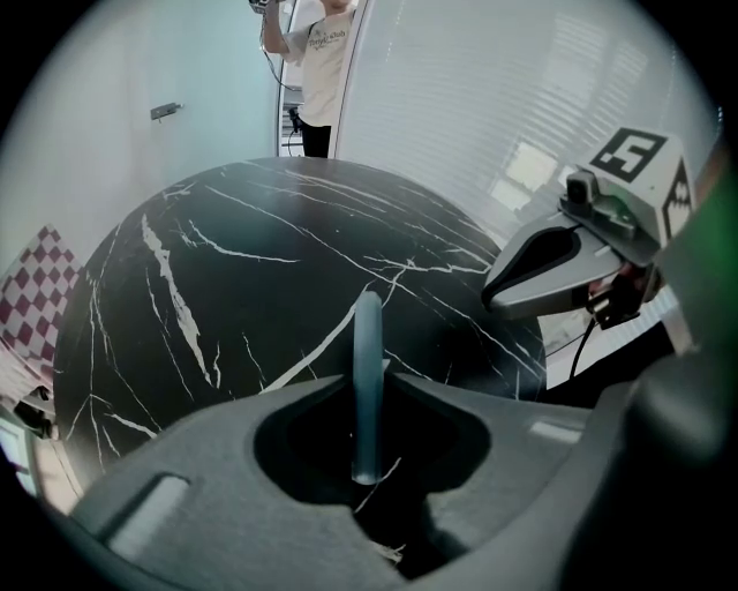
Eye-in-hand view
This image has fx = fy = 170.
The slim teal utility knife at <366, 346> and the round black marble table at <232, 287> are 14.0 cm apart.
The slim teal utility knife at <366, 346> is at a depth of 9.3 cm.
When point <468, 268> and the round black marble table at <232, 287> are compared by camera distance, the farther is point <468, 268>.
Measured point to point, point <468, 268> and point <324, 230> are 22.4 cm apart.
